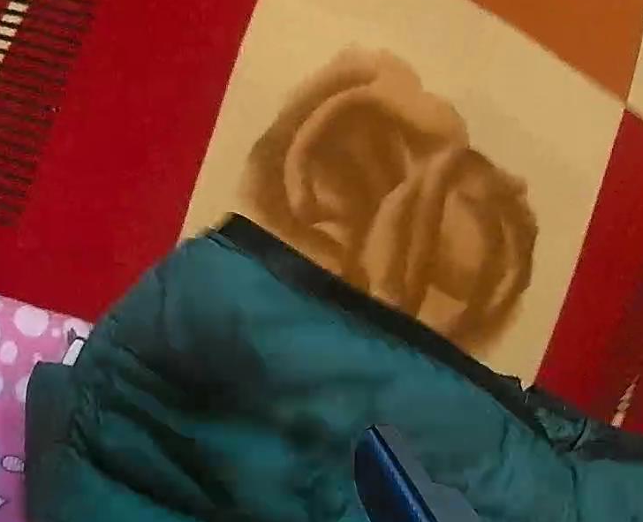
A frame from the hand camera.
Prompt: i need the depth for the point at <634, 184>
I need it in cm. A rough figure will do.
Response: 36 cm

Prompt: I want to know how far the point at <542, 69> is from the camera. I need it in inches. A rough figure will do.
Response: 13 in

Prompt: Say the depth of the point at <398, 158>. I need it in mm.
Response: 311 mm

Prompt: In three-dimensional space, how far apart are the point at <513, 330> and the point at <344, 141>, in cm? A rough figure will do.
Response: 17 cm

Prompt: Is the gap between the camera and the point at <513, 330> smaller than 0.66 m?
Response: Yes

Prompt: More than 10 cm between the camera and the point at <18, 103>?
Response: Yes

